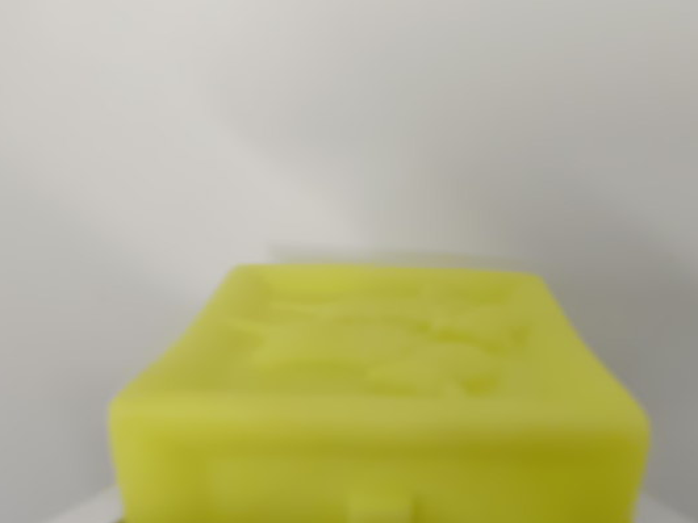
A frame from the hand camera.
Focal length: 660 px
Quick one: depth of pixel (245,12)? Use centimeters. Roughly 12.0 cm from the viewpoint.
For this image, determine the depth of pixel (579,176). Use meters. Pixel (579,176) sits about 0.124 m away.
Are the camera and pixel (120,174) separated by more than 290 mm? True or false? False.
